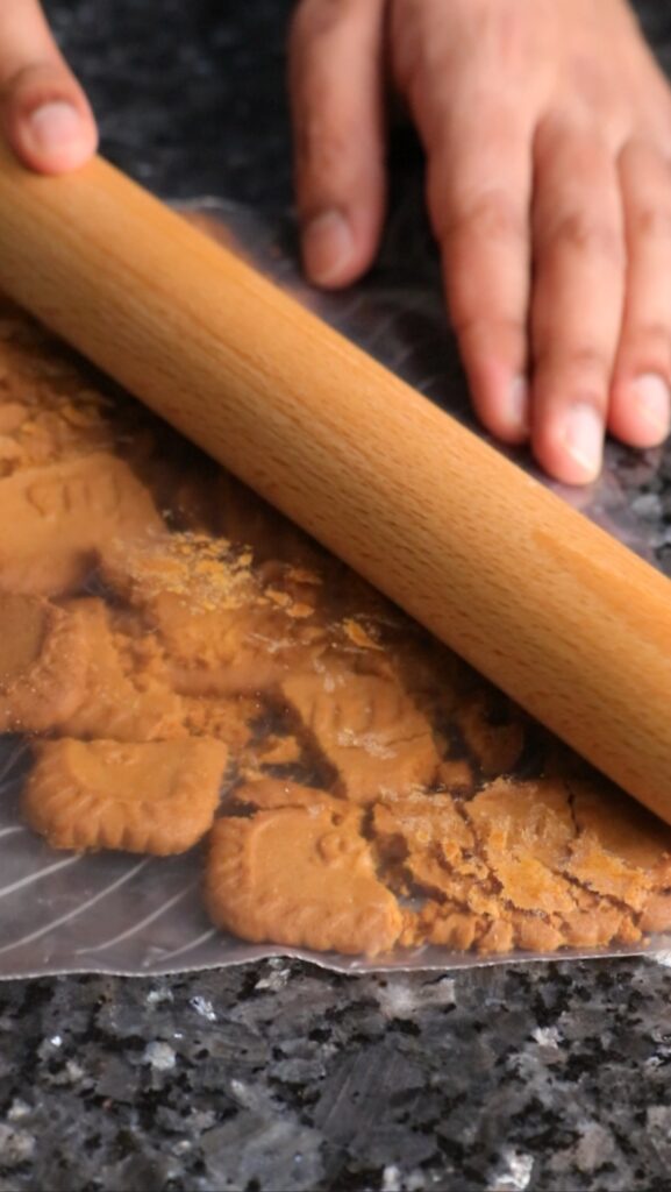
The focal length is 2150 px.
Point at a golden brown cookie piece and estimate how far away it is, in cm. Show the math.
Position in the image: (126, 793)
Edges: (22, 800), (219, 790)
Size in the image = √((219 - 22)² + (800 - 790)²) = 197 px
True size ≈ 3.5 cm
Distance = focal length · true size / size in the image = 2150 · 3.5 / 197 = 38.2 cm
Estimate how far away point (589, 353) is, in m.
0.459
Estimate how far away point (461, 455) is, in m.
0.404
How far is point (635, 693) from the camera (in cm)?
38.1
